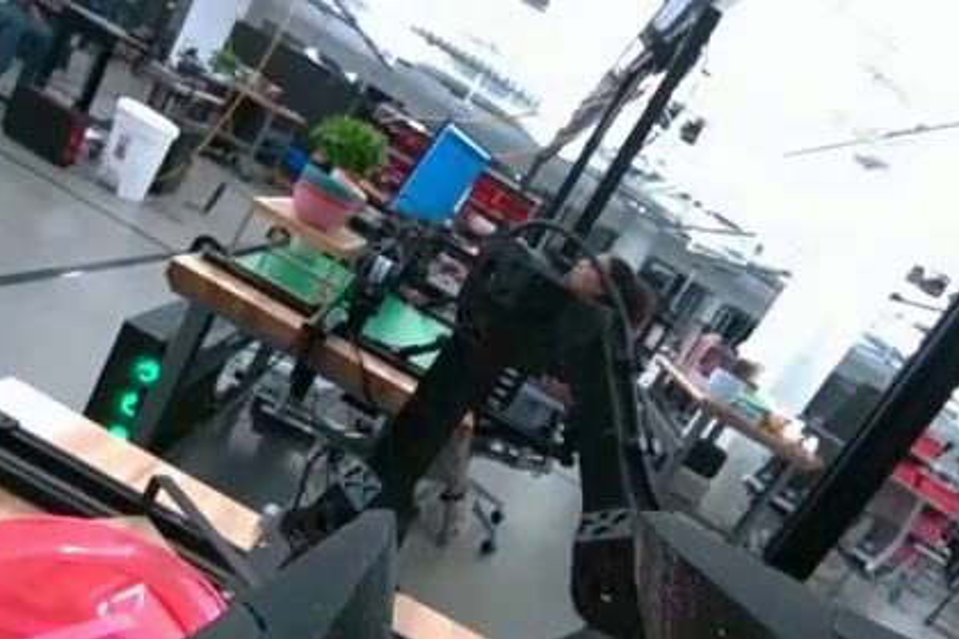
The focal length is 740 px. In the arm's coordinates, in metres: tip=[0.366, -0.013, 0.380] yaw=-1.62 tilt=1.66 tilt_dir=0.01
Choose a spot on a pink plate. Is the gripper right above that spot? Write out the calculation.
Pink plate: pixel (44, 605)
Spot straight below the gripper: below the picture
Gap right in the picture ≈ -0.126 m
Gap up in the picture ≈ 0.240 m
Picture right, in the arm's axes = (cos(yaw), sin(yaw)) = (cos(-1.62), sin(-1.62)) = (-0.049, -0.999)
Picture up, in the arm's axes = (-sin(yaw), cos(yaw)) = (0.999, -0.049)
Move = gap right × picture right + gap up × picture up = -0.126 × (-0.049, -0.999) + 0.240 × (0.999, -0.049) = (0.246, 0.114) m
Goal = tip + move = (0.366, -0.013) + (0.246, 0.114) = (0.612, 0.101) m
Length of the move = √(0.246² + 0.114²) = 0.271 m
Lined up (within 0.02 m)? 0.271 ≥ 0.02, so no
